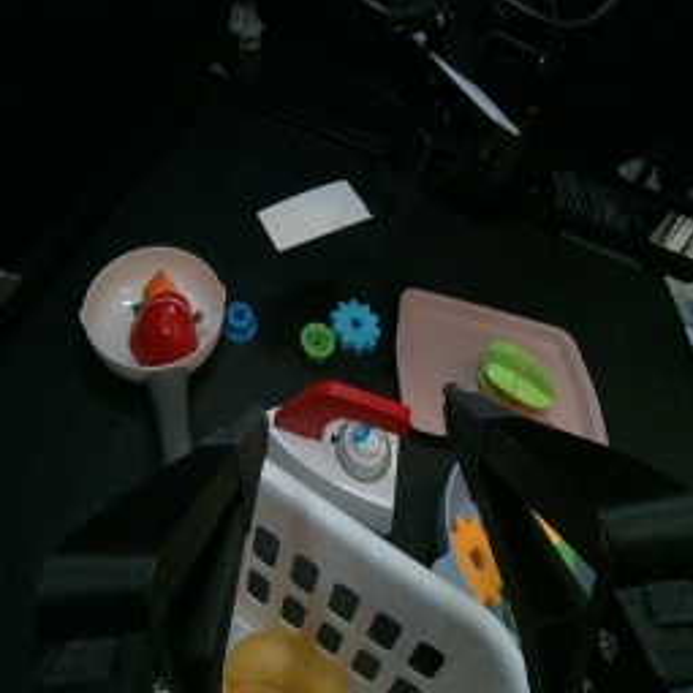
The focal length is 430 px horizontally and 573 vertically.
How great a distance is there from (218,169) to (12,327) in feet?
0.93

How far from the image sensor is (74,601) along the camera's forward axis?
0.225 ft

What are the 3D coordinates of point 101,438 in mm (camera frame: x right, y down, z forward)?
(-202, 57, 351)

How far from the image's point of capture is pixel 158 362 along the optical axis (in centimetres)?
36.9

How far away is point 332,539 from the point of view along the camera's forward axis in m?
0.23

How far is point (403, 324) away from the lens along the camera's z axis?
0.46 metres

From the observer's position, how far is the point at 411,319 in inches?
18.66

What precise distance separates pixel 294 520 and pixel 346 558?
3.2 centimetres

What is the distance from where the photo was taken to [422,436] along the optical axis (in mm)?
404

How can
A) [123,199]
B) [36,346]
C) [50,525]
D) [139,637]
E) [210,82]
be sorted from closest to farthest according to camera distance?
1. [139,637]
2. [50,525]
3. [36,346]
4. [123,199]
5. [210,82]

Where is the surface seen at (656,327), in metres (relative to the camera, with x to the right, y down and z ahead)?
(0.414, -0.019, 0.561)

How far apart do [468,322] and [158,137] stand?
443 millimetres

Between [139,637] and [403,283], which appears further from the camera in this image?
[403,283]

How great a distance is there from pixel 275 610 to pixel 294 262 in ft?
0.99

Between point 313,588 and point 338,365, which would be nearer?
point 313,588

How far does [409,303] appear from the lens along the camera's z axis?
19.04 inches

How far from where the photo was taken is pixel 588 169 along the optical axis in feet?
2.31

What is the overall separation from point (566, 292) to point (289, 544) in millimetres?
477

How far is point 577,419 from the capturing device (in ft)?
1.44

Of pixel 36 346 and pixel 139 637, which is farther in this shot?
pixel 36 346

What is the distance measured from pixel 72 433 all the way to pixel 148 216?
227 mm

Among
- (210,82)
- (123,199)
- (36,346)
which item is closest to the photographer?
(36,346)

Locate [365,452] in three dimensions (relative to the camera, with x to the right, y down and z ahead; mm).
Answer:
(15, 64, 342)
